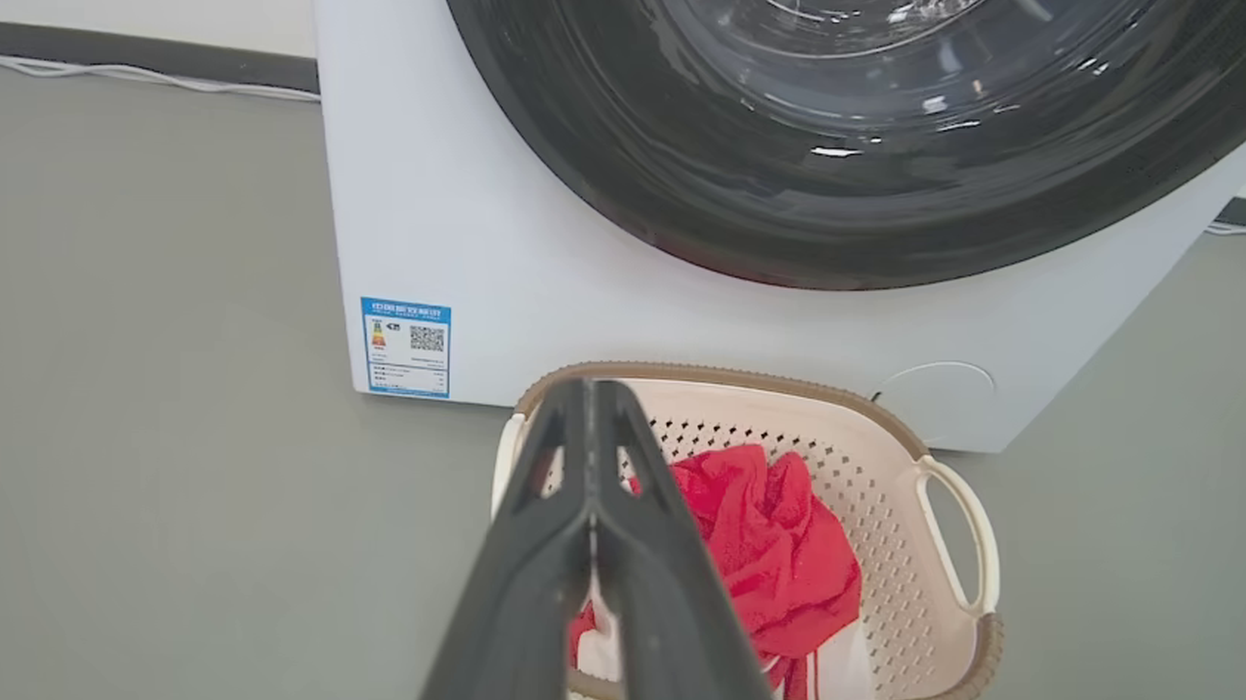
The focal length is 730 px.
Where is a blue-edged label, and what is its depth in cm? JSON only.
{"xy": [404, 328], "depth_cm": 58.0}
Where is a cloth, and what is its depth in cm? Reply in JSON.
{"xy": [772, 532], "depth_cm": 49.4}
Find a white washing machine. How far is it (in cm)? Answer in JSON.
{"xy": [818, 67], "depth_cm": 43.9}
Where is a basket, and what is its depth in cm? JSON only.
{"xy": [936, 635], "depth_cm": 46.1}
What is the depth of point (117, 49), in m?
1.049
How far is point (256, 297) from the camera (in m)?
0.749
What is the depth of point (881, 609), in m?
0.520
